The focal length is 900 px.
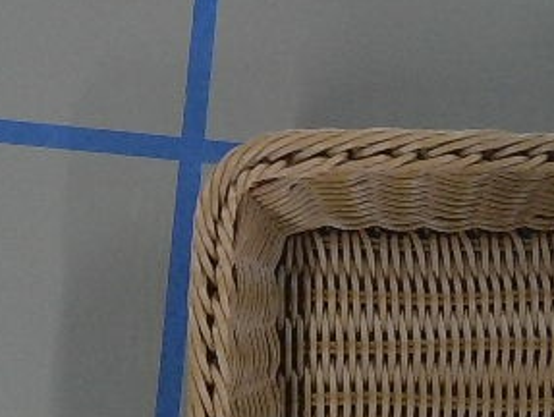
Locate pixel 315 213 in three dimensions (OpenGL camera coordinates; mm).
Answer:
(15, -2, -355)

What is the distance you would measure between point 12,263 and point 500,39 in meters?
0.23

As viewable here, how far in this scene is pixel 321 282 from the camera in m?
0.37

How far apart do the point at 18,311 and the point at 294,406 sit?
12.1 centimetres

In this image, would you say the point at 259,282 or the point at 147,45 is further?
the point at 147,45

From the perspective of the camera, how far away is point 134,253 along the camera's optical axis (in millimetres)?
375

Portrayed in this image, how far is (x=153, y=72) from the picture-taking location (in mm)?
380

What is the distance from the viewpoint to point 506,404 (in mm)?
375

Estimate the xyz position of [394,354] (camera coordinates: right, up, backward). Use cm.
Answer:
(4.8, -6.0, -37.0)

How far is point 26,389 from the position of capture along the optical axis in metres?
0.37

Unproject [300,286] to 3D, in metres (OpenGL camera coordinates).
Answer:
(0.009, -0.032, -0.372)

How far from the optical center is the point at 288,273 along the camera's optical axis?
1.224 ft

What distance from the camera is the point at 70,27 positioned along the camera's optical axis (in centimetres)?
37.7

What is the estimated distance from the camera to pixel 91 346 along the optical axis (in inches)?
14.61

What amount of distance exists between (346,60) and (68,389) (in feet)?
0.60

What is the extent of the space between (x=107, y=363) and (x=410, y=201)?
0.14 metres

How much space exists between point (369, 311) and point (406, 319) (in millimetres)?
15

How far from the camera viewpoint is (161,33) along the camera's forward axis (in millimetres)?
381

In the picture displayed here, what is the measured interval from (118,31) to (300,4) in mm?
79
